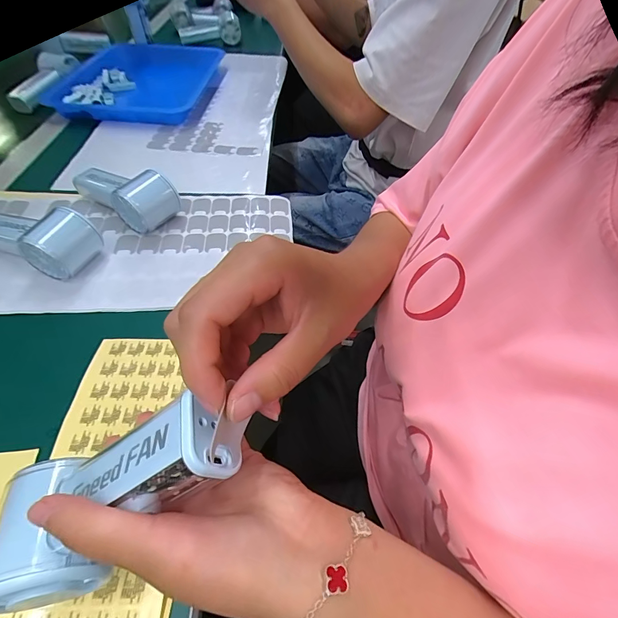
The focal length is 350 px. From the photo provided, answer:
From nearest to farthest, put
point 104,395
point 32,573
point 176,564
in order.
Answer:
point 176,564 → point 32,573 → point 104,395

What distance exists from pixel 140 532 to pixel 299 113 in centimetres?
97.4

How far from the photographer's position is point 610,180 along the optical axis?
16.1 cm

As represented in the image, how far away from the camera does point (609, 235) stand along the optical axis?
0.520 feet

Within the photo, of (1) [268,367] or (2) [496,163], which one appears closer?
(1) [268,367]

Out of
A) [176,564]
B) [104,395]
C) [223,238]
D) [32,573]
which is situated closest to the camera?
[176,564]

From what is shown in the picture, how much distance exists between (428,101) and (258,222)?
28.9cm

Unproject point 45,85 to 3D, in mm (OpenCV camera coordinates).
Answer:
(-499, -423, 654)

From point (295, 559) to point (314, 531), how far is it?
14 mm

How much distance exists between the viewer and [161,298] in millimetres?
367

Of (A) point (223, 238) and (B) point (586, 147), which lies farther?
(A) point (223, 238)

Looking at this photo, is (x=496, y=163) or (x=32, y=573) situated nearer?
(x=32, y=573)

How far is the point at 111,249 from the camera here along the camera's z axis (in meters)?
0.415

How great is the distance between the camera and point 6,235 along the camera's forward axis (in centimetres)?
37.6

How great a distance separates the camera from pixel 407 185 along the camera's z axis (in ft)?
1.117

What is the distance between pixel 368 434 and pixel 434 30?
48.5cm

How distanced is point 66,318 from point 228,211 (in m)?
0.225

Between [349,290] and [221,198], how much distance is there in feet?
1.184

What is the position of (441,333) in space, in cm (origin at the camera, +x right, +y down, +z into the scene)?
(8.1, 1.5, 21.3)

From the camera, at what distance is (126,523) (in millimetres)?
140

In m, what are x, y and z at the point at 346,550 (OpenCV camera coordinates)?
(0.016, 0.104, 0.149)

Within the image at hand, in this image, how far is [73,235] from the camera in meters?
0.364

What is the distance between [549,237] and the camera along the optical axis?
0.594ft
